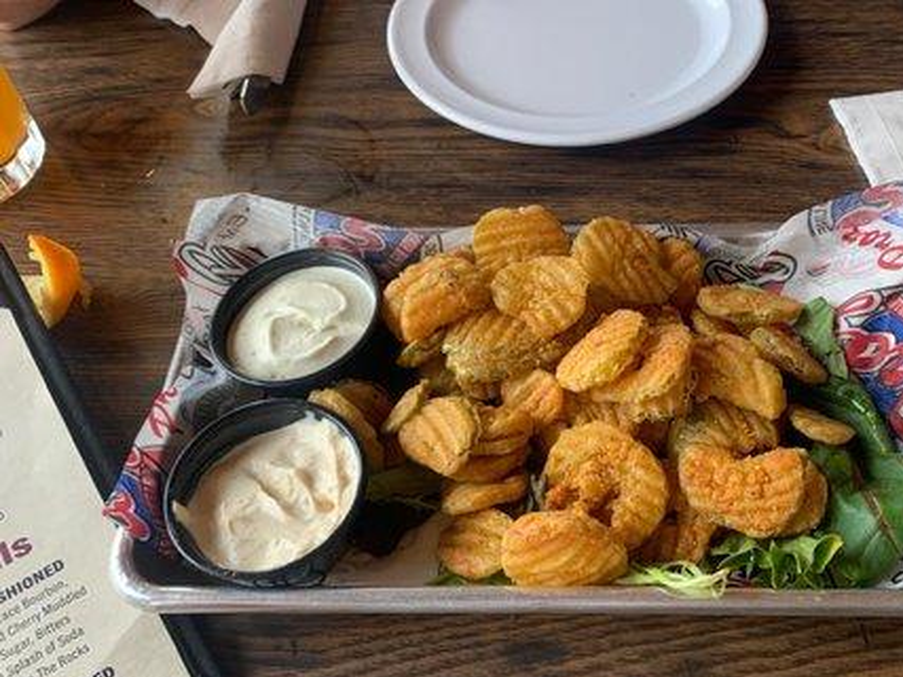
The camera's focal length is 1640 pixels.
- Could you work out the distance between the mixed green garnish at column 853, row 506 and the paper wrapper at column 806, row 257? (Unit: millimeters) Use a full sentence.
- distance from the mixed green garnish at column 853, row 506 to the paper wrapper at column 806, row 257 is roughly 99 mm
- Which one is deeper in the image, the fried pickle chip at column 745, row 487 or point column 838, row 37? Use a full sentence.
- Of point column 838, row 37 and the fried pickle chip at column 745, row 487, the one farther from the camera is point column 838, row 37.
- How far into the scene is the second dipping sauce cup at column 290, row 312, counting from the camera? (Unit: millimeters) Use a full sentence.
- The estimated depth of the second dipping sauce cup at column 290, row 312 from the camera is 517 mm.
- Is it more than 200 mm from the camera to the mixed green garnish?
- yes
